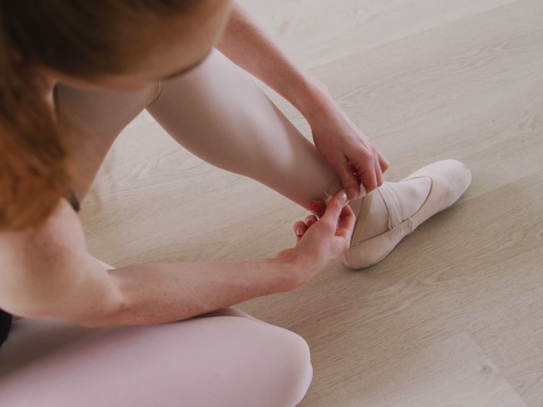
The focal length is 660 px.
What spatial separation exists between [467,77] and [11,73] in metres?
1.13

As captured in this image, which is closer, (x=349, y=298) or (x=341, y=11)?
(x=349, y=298)

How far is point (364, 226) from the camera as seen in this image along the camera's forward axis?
107 cm

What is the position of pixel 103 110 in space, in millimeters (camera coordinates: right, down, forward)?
(-192, -107, 759)

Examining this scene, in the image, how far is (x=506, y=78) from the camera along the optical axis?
4.52 ft

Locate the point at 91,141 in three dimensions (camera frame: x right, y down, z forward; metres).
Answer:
(-0.20, -0.07, 0.75)

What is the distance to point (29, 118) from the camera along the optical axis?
447 mm

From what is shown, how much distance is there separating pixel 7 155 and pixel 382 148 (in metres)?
0.92

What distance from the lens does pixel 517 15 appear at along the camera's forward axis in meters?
1.49

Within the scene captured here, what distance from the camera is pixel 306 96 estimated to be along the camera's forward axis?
957mm

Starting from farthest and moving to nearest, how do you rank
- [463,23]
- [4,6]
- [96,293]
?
[463,23], [96,293], [4,6]

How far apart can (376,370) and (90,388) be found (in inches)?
18.6

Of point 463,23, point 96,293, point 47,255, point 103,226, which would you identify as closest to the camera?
point 47,255

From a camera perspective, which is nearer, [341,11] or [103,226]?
[103,226]

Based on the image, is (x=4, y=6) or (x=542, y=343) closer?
(x=4, y=6)

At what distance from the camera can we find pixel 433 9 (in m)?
1.50

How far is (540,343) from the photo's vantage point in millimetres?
1045

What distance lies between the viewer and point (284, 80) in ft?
3.14

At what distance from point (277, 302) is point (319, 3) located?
0.75 meters

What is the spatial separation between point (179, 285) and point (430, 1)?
3.38 ft

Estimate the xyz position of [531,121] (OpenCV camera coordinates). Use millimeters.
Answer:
(516, -164, 1307)

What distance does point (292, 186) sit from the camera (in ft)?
3.29

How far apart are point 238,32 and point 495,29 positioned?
0.78m
